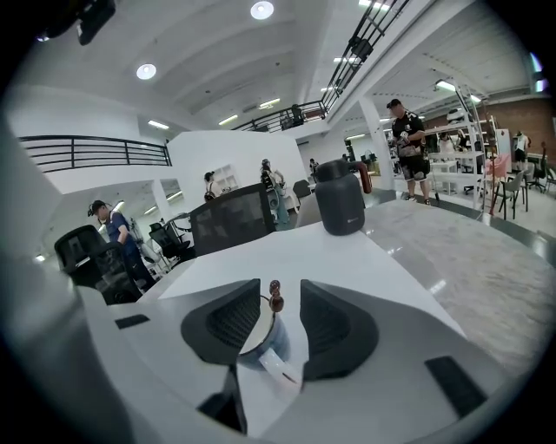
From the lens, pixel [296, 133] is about 4.195 meters away.
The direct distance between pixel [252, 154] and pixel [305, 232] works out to 3.412 meters.
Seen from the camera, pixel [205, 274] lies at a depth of 0.410 meters.
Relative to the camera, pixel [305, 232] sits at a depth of 0.471 meters.
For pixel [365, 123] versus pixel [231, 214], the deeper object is pixel [365, 123].
